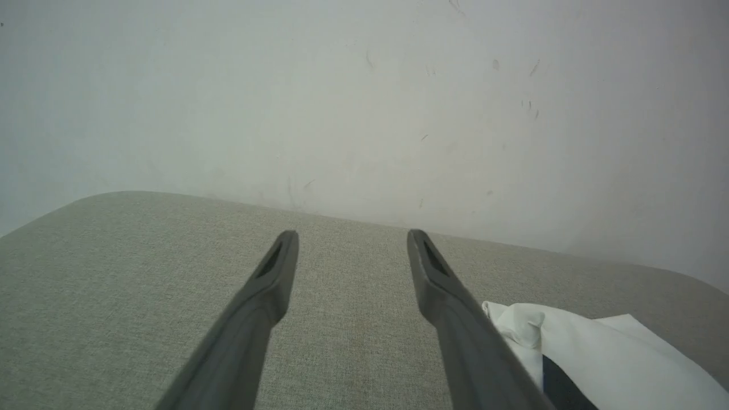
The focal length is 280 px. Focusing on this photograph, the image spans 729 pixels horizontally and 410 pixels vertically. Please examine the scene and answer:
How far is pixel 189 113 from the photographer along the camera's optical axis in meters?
0.502

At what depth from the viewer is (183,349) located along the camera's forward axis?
199mm

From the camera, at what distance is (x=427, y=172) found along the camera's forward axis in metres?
0.532

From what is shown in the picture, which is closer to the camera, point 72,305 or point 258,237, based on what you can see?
point 72,305

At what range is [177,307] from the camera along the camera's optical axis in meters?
0.230

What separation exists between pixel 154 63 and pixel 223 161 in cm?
19.7

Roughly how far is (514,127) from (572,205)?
21.6 cm

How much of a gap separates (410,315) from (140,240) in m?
0.302

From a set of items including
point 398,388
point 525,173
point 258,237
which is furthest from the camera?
point 525,173

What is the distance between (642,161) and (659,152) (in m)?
0.031

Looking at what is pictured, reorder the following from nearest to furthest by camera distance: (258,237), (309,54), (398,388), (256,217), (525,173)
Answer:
(398,388), (258,237), (256,217), (309,54), (525,173)

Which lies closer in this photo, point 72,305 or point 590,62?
point 72,305

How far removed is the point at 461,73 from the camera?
0.448 metres

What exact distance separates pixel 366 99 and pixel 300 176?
0.638 feet

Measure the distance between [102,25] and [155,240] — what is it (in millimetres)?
410

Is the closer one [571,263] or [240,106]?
[571,263]

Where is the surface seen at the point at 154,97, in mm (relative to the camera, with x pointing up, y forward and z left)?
(184, 491, 372)

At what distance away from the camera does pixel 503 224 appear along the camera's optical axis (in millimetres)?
575

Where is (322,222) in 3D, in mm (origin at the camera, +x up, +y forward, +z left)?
(-34, 397, 56)

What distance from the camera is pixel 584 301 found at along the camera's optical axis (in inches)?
12.16

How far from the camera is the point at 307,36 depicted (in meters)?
0.435

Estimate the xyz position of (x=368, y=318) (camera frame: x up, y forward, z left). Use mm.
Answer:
(-105, 246, -5)

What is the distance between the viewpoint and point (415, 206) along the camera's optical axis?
0.567 meters
